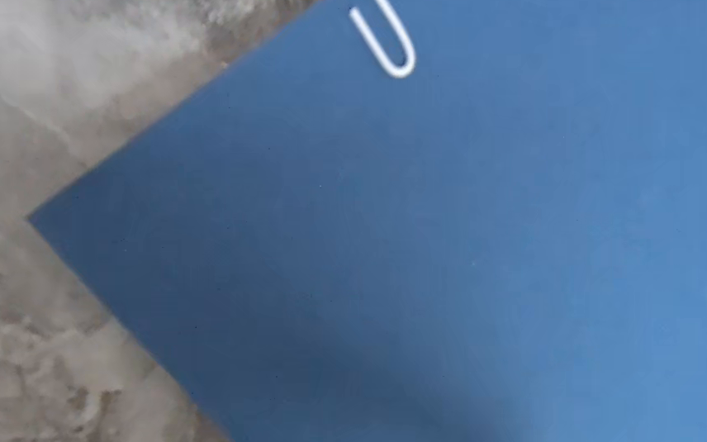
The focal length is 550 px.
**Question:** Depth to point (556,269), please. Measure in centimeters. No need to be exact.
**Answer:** 11 cm.

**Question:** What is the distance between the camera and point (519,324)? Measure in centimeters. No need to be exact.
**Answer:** 10 cm.

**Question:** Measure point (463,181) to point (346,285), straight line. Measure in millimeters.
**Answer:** 27 mm.

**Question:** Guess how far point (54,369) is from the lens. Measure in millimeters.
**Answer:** 87 mm.

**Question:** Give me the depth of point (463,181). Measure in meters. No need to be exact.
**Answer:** 0.10 m.

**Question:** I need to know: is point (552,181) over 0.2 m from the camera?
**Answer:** No.

